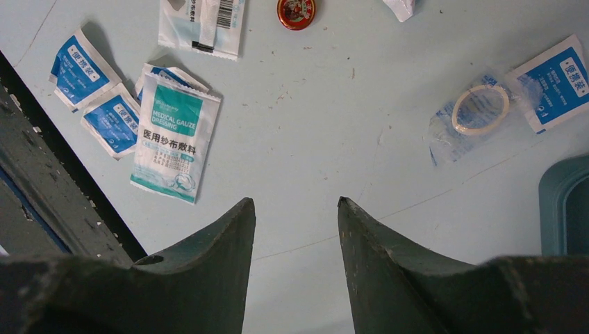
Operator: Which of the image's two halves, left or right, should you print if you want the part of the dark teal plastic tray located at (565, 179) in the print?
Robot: right
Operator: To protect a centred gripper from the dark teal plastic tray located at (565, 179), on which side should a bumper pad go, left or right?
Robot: right
